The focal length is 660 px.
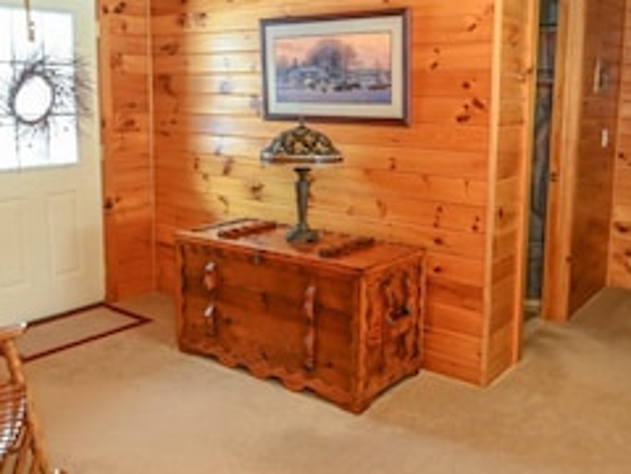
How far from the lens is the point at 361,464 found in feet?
8.38

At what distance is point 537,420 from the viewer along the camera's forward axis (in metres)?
2.88

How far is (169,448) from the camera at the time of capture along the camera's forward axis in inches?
105

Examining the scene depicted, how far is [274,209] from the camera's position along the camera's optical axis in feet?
12.5

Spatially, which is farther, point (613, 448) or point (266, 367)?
point (266, 367)

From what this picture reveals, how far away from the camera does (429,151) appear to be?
10.3 feet

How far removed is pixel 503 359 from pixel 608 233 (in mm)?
1934

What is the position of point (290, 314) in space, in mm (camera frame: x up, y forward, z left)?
(-337, 3084, 110)

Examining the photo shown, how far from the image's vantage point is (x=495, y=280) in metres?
3.15

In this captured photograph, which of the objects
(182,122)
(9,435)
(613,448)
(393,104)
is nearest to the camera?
(9,435)

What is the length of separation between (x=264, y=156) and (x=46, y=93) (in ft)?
5.12

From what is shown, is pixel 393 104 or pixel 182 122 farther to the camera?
pixel 182 122

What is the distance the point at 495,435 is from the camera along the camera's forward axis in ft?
9.01

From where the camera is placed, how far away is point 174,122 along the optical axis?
4.26m

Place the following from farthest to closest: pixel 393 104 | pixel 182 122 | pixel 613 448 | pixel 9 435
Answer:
pixel 182 122 > pixel 393 104 > pixel 613 448 > pixel 9 435

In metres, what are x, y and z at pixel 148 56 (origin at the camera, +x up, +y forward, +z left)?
(1.20, 4.29, 1.09)

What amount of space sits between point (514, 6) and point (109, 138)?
258cm

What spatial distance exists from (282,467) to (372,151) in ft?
5.14

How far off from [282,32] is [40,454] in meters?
2.32

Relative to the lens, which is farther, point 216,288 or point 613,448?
point 216,288

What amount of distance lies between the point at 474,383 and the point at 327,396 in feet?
2.36

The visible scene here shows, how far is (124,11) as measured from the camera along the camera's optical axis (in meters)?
4.11

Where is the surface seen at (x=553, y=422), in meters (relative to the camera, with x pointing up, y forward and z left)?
(-0.76, 2.85, -1.00)
